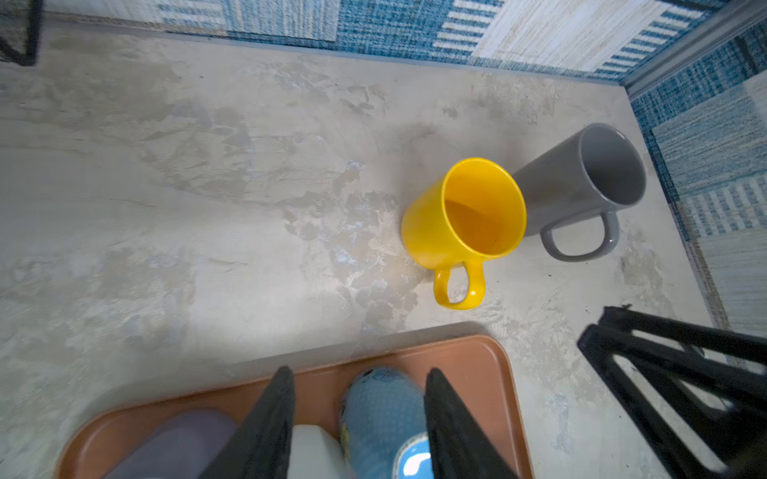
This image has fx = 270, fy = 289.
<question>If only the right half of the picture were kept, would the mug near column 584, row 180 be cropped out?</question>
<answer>no</answer>
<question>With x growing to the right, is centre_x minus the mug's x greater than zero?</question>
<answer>no</answer>
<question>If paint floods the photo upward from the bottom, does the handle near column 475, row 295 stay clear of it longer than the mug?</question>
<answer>no</answer>
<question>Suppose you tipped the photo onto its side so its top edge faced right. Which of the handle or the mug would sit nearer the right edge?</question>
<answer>the mug</answer>
